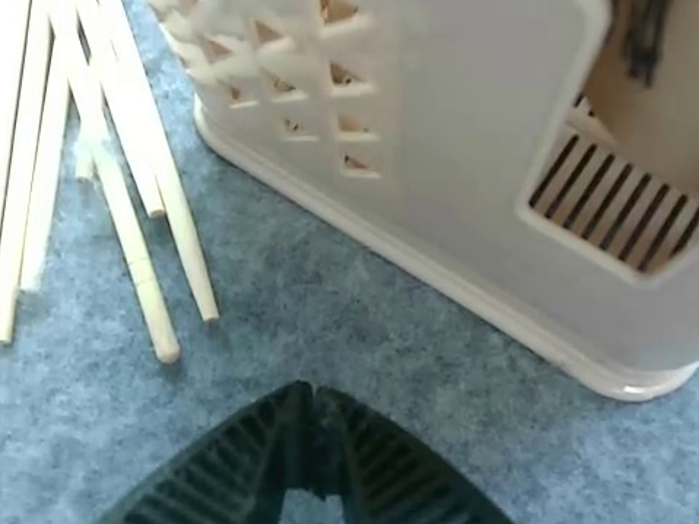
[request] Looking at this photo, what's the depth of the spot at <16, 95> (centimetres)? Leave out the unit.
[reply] 18.6
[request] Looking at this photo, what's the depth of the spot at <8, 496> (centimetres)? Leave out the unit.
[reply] 15.1
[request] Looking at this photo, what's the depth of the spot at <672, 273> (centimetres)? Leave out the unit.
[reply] 9.8
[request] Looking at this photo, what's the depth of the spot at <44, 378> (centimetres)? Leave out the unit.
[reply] 16.0
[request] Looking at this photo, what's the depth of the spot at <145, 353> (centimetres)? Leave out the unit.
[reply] 16.2
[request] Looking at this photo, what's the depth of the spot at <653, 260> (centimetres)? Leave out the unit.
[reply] 12.9
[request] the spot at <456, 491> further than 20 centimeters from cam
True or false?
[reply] False
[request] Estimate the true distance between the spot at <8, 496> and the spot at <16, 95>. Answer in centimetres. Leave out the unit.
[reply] 10.7
